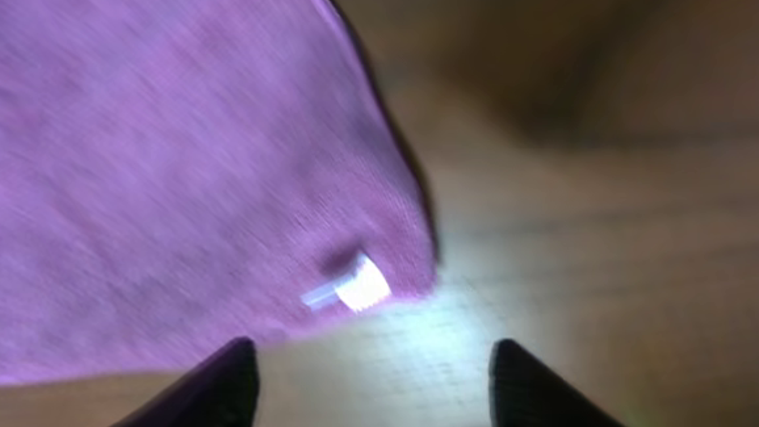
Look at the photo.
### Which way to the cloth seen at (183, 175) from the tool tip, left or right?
My answer: left.

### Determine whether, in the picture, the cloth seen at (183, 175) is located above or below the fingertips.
In the picture, the cloth seen at (183, 175) is above the fingertips.

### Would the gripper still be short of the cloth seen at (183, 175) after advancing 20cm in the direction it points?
no

